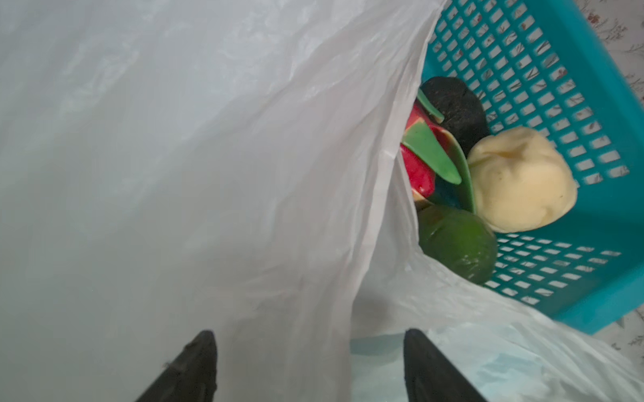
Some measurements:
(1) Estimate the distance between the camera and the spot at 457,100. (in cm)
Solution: approx. 22.6 cm
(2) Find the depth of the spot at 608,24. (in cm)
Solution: approx. 33.1 cm
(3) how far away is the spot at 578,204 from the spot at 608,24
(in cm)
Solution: approx. 27.6 cm
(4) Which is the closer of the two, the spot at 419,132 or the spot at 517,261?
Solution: the spot at 419,132
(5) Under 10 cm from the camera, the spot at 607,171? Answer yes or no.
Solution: no
